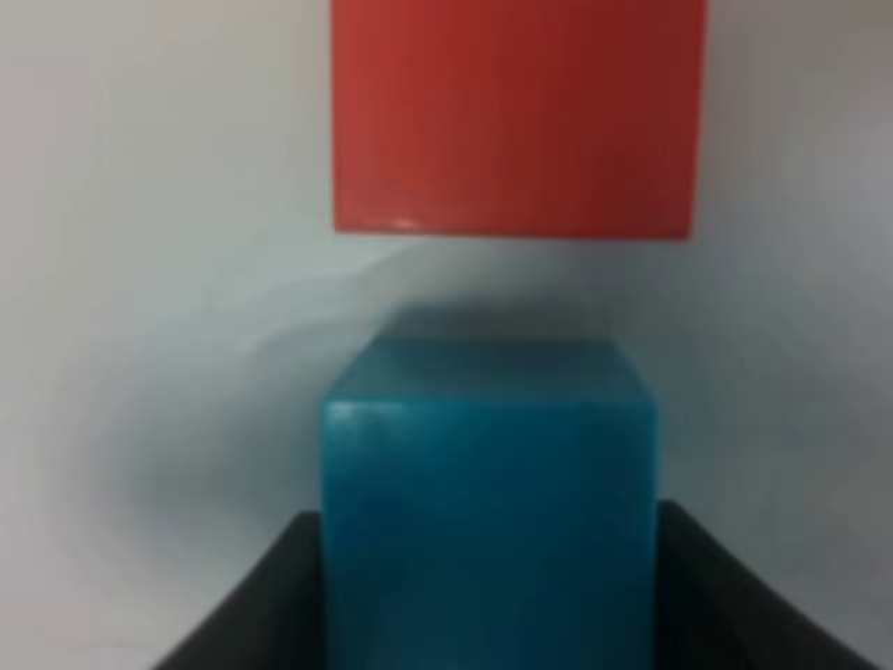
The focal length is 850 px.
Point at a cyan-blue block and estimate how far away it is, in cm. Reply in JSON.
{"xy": [491, 466], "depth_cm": 10.0}
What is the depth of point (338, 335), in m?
0.139
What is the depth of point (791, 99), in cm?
13.1
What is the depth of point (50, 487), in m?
0.145
